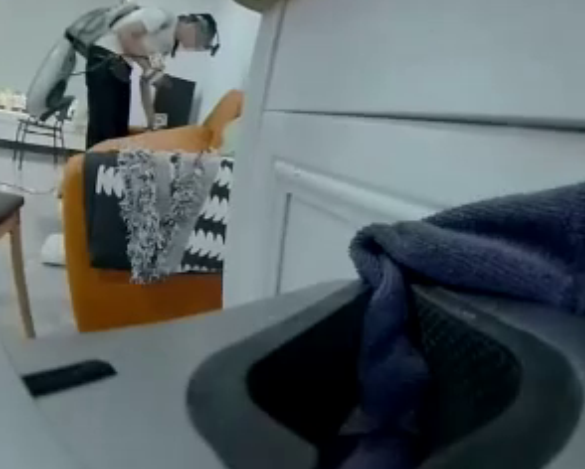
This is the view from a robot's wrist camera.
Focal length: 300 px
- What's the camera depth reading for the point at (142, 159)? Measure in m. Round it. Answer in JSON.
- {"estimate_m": 0.53}
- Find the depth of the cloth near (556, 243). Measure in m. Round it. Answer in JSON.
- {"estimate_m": 0.07}
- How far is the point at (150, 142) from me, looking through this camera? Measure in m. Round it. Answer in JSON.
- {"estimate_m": 1.03}
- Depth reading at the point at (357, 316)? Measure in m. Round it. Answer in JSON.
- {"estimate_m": 0.11}
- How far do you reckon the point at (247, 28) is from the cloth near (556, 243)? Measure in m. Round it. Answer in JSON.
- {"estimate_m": 2.35}
